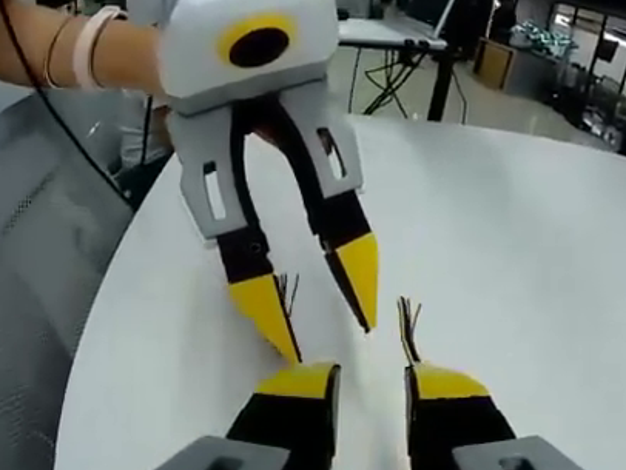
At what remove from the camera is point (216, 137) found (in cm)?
14.2

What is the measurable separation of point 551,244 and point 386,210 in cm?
19.5

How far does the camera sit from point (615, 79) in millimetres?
2471

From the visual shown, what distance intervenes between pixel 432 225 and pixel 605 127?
14.654 ft

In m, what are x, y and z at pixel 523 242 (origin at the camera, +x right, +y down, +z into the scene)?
(0.221, 0.010, 0.294)

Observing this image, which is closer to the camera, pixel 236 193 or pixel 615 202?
pixel 236 193

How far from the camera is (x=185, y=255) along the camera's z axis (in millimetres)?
276

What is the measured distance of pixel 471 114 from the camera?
2617 mm

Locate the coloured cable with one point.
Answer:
[407, 319]

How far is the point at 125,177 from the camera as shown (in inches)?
26.49

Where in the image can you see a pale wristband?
[93,26]

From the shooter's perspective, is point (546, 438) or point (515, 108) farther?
point (515, 108)

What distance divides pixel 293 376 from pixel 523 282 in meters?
0.250

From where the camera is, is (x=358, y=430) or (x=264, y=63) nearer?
(x=264, y=63)

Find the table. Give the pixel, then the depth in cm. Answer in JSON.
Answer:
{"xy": [600, 312], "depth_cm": 21.7}

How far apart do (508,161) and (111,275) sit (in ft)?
1.807

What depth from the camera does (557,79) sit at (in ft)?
10.916

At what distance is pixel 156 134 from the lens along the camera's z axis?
2.143 feet

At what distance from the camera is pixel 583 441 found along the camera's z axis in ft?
0.436

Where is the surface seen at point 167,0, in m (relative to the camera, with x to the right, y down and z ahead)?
(-0.059, -0.086, 0.090)
